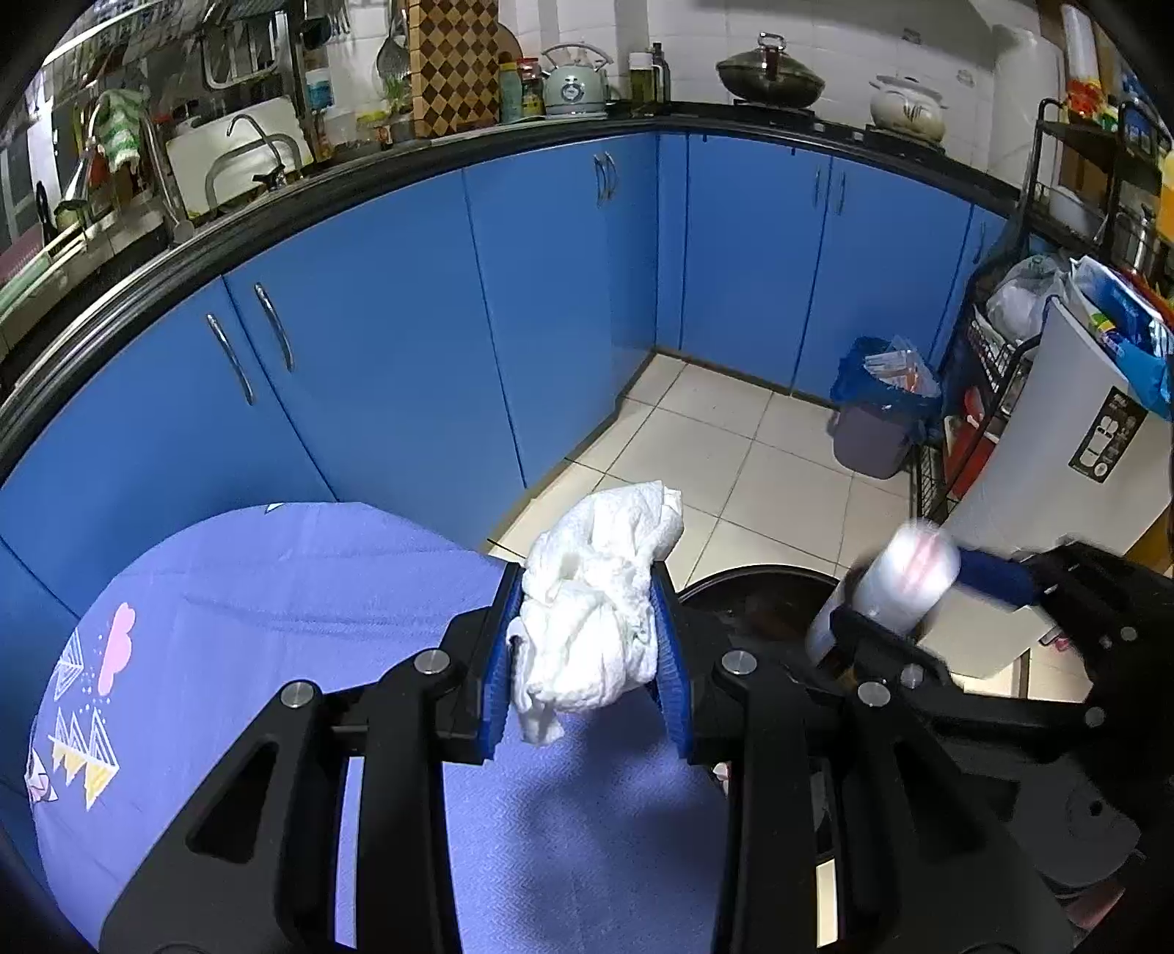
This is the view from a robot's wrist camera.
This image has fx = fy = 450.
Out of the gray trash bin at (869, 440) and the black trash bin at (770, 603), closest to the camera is the black trash bin.
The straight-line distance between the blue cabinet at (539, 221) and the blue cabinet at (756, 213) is 24.1 inches.
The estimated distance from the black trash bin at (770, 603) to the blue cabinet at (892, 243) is 39.3 inches.
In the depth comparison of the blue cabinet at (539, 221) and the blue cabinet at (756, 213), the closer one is the blue cabinet at (539, 221).
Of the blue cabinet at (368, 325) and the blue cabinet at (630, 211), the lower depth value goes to the blue cabinet at (368, 325).
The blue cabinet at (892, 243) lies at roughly 31.3 inches from the camera.
